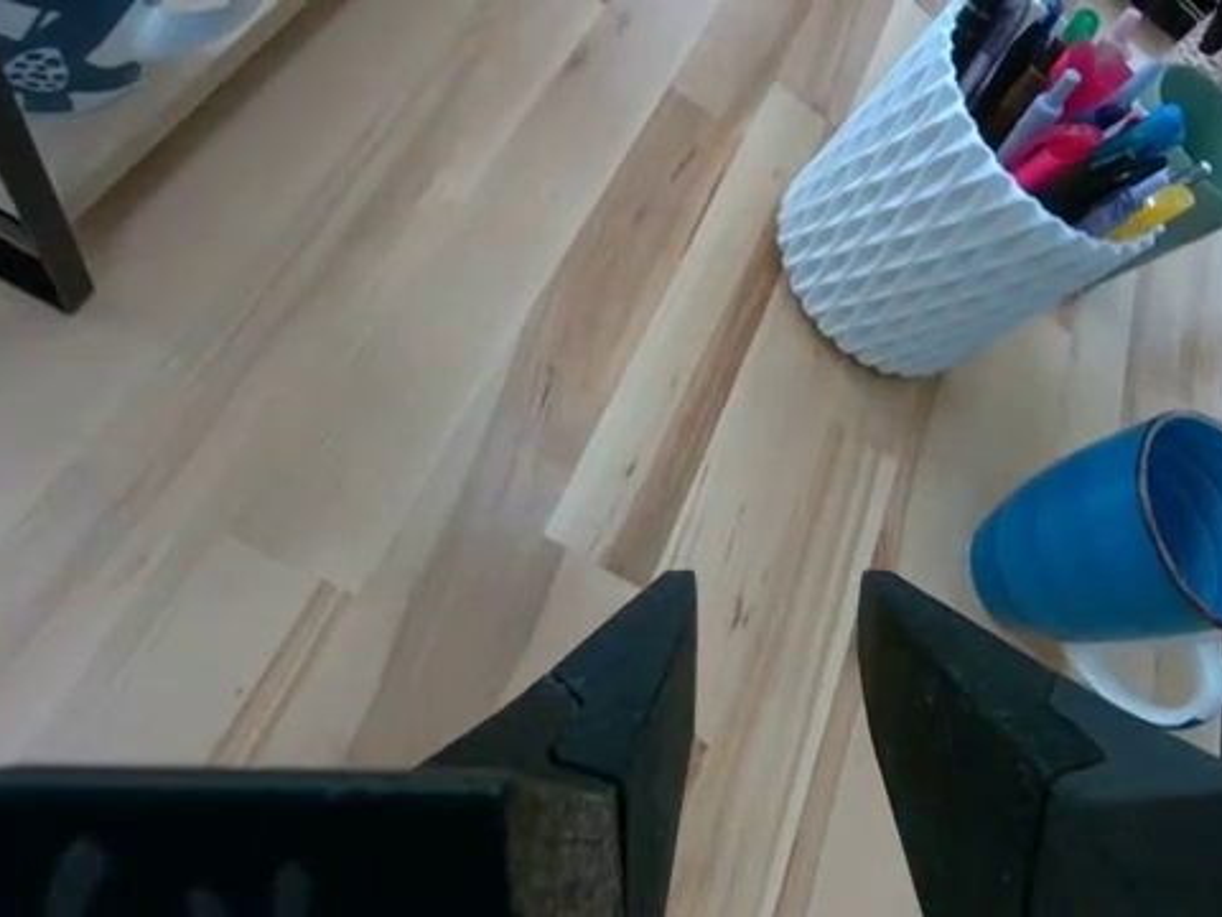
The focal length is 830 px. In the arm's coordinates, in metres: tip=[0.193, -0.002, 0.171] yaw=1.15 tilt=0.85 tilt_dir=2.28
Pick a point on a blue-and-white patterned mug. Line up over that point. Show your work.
Blue-and-white patterned mug: at (77, 47)
Spot straight below the gripper: (493, 728)
Error right in the image ≈ -0.134 m
Error up in the image ≈ 0.147 m
Image right, in the arm's axes = (cos(yaw), sin(yaw)) = (cos(1.15), sin(1.15)) = (0.408, 0.913)
Image up, in the arm's axes = (-sin(yaw), cos(yaw)) = (-0.913, 0.408)
Move = error right × image right + error up × image up = -0.134 × (0.408, 0.913) + 0.147 × (-0.913, 0.408) = (-0.189, -0.062) m
New position = tip + move = (0.193, -0.002) + (-0.189, -0.062) = (0.004, -0.064) m
Distance to move = √((-0.189)² + (-0.062)²) = 0.199 m
Lined up already (within 0.02 m)? 0.199 ≥ 0.02, so no
